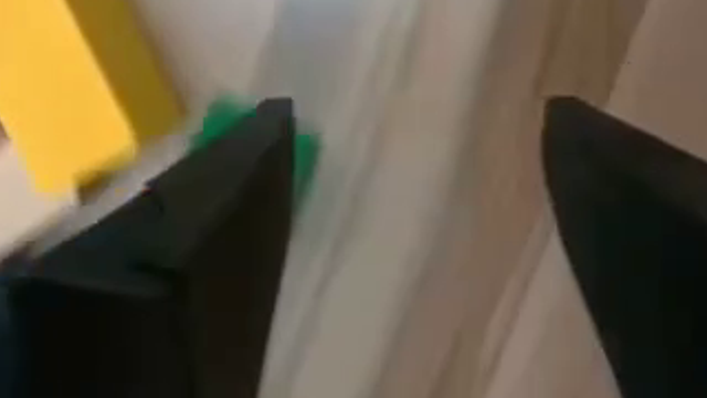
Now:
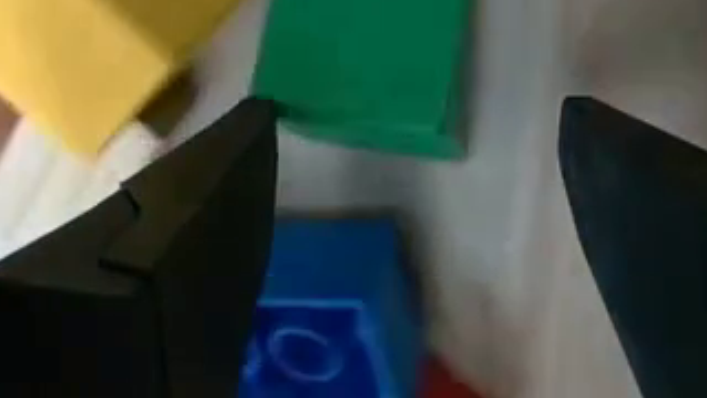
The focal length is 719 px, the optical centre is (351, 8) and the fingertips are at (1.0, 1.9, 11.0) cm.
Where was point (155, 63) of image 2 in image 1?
[129, 141]
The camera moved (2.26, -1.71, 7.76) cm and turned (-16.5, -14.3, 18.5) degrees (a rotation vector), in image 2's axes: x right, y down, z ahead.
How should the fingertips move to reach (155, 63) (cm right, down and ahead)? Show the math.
Same point in image 1: (129, 141)
Lens distortion: small
Without the rotation = (129, 141) rotated by (16.5, 14.3, -18.5) degrees = (333, -35)
Shift in x = 333 - 155 = 178 px
Pixels from centre = 333 - 351 = -18 px
Depth = (focal length * move right - pixels from centre * move ahead) / shift = (719 * 2.26 - (-18) * 7.76) / 178 = (1624.94 - (-139.68)) / 178 = 1764.62 / 178 = 9.9 cm
Right of the camera = (x - centre x) * depth / focal length = (155 - 351) * 9.9 / 719 = -2.7 cm
Down from the camera = (y - centre y) * depth / focal length = (63 - 8) * 9.9 / 719 = 0.8 cm
From the fingertips = (right, down, depth) - fingertips = (-2.7, 0.8, 9.9) - (1.0, 1.9, 11.0) = (-3.7, -1.1, -1.1) cm
Would closing now pinch that exact spot? maybe
